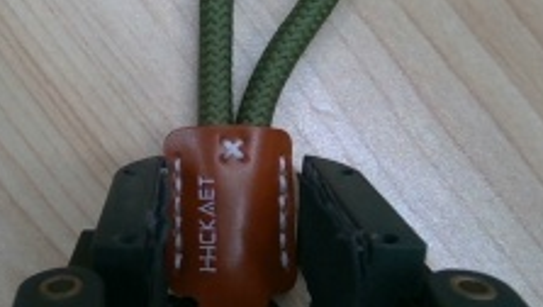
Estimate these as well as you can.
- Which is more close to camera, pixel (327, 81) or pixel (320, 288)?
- Pixel (320, 288).
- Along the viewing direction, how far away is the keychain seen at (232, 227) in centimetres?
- Approx. 8.5 centimeters.
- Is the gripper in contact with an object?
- Yes, it is.
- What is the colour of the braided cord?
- Green.
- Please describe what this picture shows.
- Two black gripper jaws hold a brown, leather-like piece with white stitching, attached to a green braided cord, above a pale wood-grain surface.
